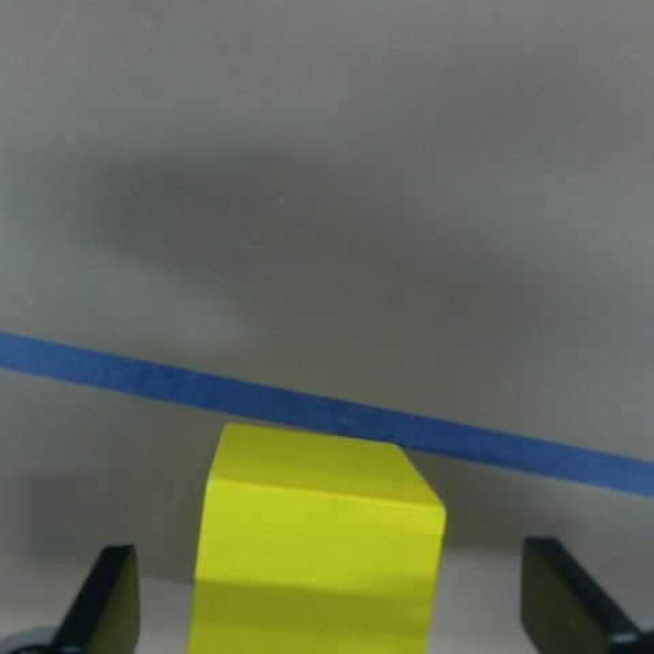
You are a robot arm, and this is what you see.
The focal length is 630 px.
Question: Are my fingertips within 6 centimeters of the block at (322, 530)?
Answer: yes

